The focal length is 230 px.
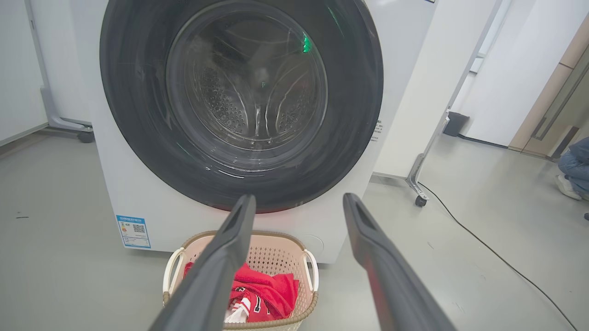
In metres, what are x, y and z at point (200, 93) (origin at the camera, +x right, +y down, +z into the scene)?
(-0.186, -0.161, 0.433)

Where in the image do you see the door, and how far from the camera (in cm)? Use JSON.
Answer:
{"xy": [359, 115], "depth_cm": 38.7}

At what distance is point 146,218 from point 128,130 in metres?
0.233

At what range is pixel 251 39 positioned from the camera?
0.392 meters

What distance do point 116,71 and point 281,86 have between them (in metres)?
0.275

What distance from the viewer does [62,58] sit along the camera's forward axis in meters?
0.818

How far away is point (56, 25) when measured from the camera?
29.85 inches

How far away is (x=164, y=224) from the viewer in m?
0.533

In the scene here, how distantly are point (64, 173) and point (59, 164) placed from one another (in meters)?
0.065

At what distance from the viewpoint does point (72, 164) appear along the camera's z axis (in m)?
0.773

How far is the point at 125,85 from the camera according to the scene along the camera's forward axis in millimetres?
357

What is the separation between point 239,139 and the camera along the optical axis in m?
0.486

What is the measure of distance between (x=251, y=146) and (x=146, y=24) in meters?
0.268

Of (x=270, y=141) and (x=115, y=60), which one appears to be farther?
(x=270, y=141)

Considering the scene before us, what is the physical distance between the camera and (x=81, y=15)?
309mm

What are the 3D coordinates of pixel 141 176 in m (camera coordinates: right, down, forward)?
(-0.330, 0.000, 0.472)
